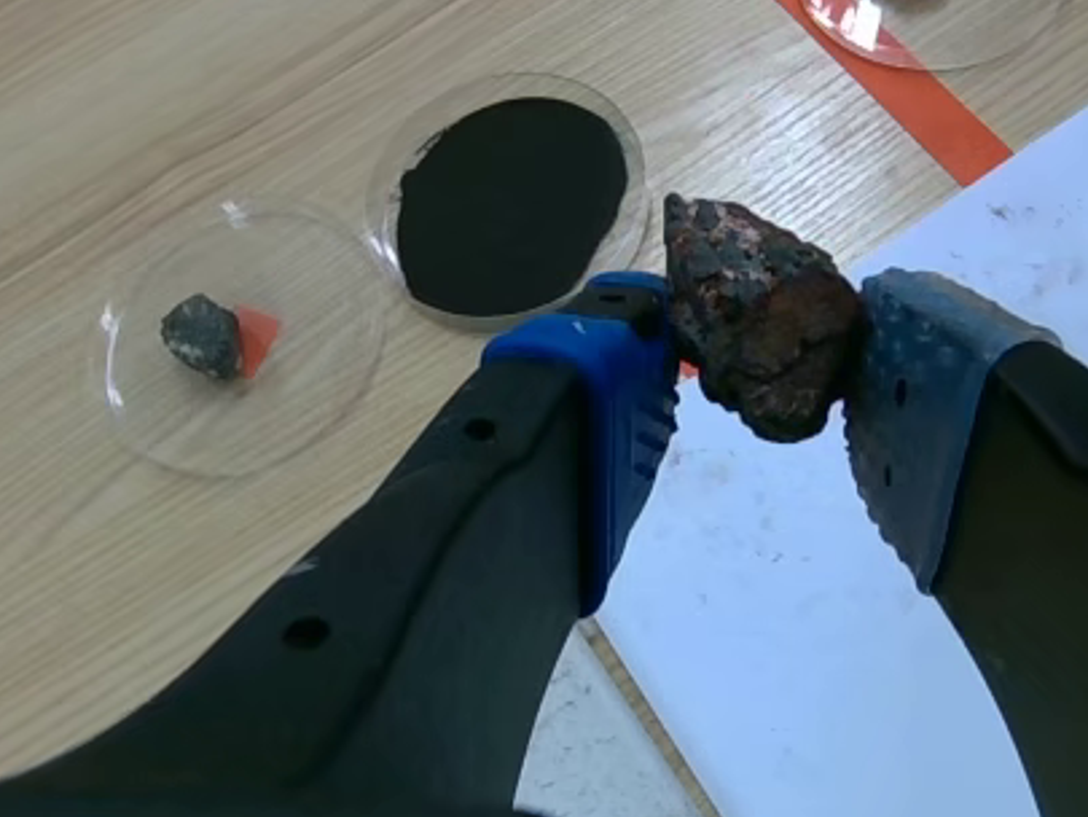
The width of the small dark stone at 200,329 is 24 millimetres.
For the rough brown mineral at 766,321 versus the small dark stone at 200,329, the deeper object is the small dark stone.
